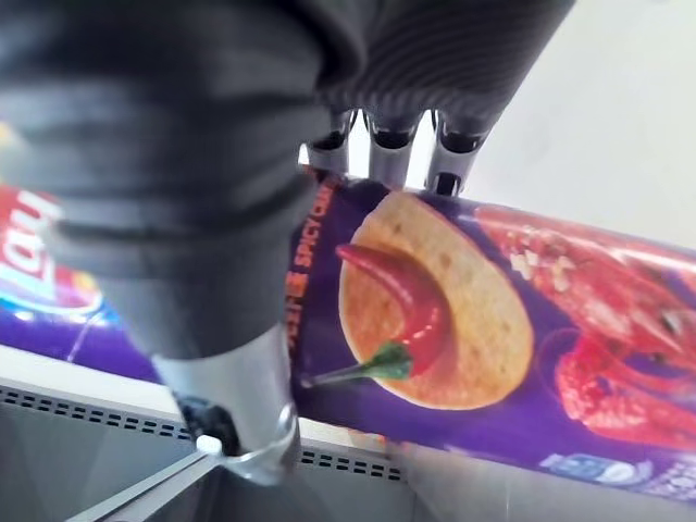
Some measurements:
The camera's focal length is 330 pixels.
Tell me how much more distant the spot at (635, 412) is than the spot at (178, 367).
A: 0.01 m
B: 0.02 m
B
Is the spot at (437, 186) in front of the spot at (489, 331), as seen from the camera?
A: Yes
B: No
B
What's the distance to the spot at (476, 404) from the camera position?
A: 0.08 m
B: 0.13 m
A
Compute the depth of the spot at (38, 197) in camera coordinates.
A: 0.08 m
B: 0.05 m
A
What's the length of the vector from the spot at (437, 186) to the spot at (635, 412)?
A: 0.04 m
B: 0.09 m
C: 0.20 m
B
